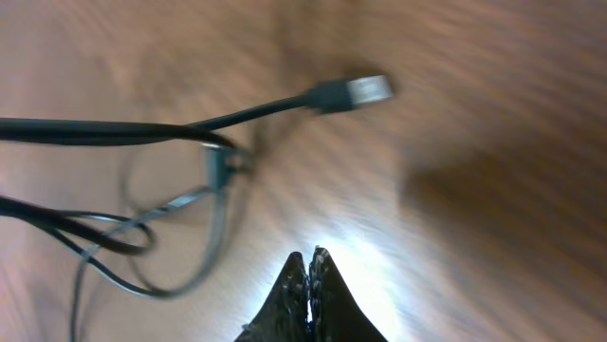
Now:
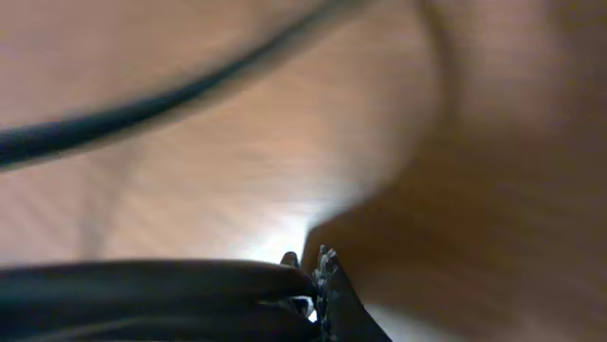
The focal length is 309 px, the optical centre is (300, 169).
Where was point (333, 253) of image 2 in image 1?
on the gripper
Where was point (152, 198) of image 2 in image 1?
[387, 146]
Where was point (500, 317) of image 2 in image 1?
out of view
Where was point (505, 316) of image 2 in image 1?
out of view
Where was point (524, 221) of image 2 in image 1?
out of view
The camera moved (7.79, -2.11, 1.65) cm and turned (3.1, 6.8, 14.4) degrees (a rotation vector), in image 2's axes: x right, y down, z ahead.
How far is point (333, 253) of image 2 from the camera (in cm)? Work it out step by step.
Same point in image 1: it moves with the camera, so can't triangulate
Depth by eye ≈ 9.2 cm
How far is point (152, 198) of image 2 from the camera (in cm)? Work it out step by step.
Same point in image 1: (387, 146)
Lens distortion: small
Without the rotation = (387, 146) rotated by (-3.1, -6.8, -14.4) degrees = (343, 147)
Parallax in x = 343 - 152 = 191 px
Pixels from centre = 343 - 300 = 43 px
Depth = (focal length × move right - pixels from centre × move ahead) / parallax = (309 × 7.79 - 43 × 1.65) / 191 = (2407.11 - 70.95) / 191 = 2336.16 / 191 = 12.2 cm
